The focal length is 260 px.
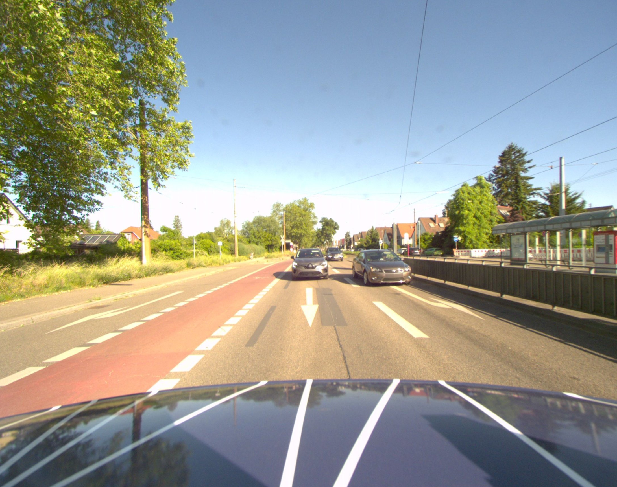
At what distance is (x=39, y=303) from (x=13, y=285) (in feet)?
4.21

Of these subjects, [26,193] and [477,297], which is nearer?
[477,297]

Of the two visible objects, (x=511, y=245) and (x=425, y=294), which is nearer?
(x=425, y=294)

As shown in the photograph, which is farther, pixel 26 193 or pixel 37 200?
pixel 26 193

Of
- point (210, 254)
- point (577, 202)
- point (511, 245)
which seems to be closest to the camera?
point (511, 245)

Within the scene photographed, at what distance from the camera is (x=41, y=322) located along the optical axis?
6.32 metres

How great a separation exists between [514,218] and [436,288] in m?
41.7

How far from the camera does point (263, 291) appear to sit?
10329 mm

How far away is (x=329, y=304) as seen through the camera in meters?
7.61

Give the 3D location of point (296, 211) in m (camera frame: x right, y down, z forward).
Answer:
(-3.61, -9.55, 78.17)

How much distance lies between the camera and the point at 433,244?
49.9 metres

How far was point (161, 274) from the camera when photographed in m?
15.1

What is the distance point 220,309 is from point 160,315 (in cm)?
153

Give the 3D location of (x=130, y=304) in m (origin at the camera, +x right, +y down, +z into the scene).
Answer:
(-5.96, 2.04, 8.59)

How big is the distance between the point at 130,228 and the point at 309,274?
69.4 metres

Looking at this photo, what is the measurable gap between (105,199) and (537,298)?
614 inches

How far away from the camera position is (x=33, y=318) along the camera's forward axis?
6.55 metres

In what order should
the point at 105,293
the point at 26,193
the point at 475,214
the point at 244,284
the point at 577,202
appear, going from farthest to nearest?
the point at 577,202, the point at 475,214, the point at 26,193, the point at 244,284, the point at 105,293

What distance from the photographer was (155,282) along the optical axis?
12995mm

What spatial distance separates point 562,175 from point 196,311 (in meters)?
35.7

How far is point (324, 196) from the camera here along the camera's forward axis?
33.6 m

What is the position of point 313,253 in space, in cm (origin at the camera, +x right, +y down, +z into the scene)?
(26, 56, 1376)

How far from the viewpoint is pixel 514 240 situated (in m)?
18.0
